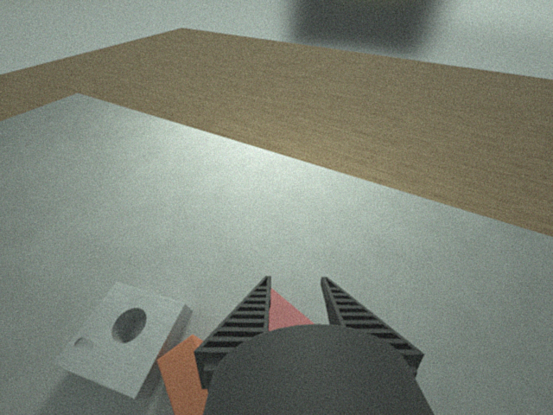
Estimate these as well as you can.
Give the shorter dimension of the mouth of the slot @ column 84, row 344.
Approximately 0.010 metres
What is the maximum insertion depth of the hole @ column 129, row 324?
Approximately 0.034 metres
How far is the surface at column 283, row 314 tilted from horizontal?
Approximately 0 degrees
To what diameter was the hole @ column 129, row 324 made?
Approximately 0.037 metres
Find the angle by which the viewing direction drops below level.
Approximately 50 degrees
